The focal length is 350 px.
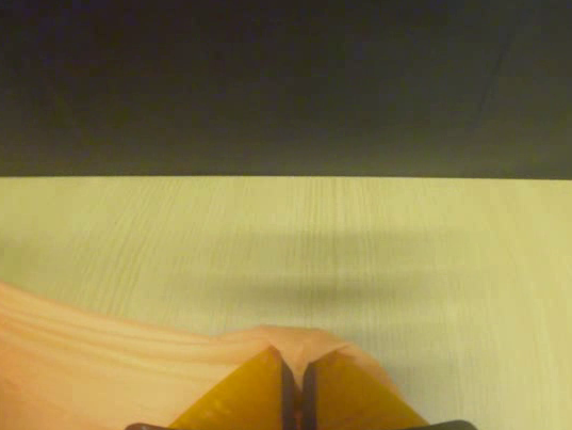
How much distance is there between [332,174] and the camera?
0.328 m

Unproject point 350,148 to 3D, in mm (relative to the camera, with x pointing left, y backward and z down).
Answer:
(-56, -288, -65)

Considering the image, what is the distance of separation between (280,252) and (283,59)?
0.164 m

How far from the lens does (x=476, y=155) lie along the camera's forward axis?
0.282 metres

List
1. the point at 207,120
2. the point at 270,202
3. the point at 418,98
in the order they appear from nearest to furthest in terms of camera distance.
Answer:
the point at 418,98, the point at 207,120, the point at 270,202

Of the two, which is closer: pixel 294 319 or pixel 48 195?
pixel 294 319

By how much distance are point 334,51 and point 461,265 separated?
206 mm

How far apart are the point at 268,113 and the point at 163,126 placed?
0.093m

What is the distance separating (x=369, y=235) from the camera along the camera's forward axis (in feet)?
0.914

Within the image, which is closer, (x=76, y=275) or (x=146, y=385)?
(x=146, y=385)

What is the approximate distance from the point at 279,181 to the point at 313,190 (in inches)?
1.40

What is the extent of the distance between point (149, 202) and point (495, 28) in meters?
0.339

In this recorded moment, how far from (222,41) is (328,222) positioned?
184 millimetres

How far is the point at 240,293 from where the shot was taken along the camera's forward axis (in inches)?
9.63

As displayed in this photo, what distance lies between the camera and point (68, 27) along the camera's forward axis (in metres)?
0.172

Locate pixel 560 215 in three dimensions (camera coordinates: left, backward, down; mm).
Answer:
(-284, -271, 5)

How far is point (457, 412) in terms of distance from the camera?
163mm

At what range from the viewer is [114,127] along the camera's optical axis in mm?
269

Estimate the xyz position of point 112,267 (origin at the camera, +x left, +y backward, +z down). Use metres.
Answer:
(0.148, -0.263, 0.052)

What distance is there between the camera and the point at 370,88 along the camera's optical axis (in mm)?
220

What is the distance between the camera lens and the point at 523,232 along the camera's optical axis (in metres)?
0.263

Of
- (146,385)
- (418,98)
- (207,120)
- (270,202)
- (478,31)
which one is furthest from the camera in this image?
(270,202)

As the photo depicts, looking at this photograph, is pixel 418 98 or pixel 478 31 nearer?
pixel 478 31
